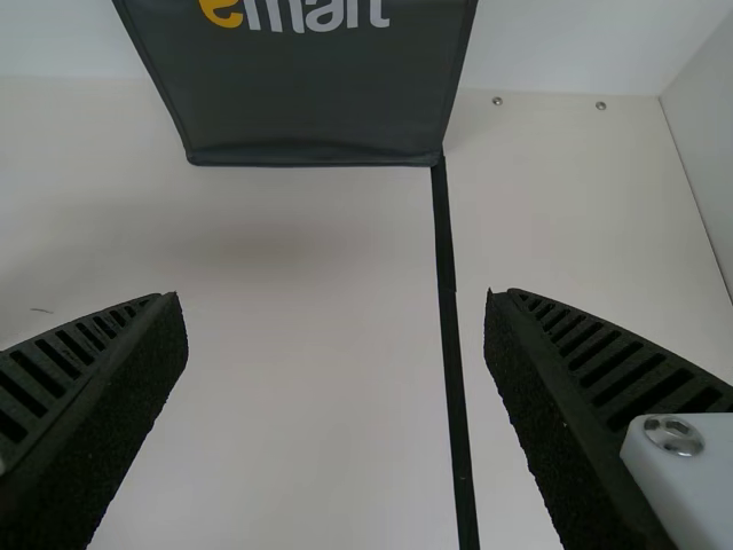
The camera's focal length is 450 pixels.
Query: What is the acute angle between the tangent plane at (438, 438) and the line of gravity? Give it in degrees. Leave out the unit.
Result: 90
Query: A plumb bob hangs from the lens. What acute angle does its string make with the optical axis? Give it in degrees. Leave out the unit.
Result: 25
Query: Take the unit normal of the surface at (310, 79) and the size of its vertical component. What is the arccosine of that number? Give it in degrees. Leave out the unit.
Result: 85
